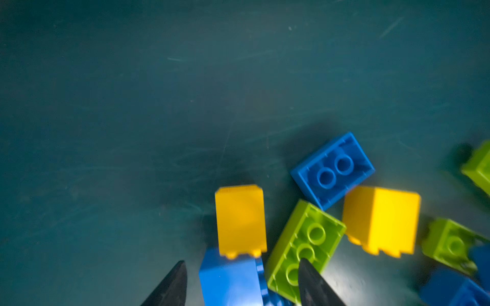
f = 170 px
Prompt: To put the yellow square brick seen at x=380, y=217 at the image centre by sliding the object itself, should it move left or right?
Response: left

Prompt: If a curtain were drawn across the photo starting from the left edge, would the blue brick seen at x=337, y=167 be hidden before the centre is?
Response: no

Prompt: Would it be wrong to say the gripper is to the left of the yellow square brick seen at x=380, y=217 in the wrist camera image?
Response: no

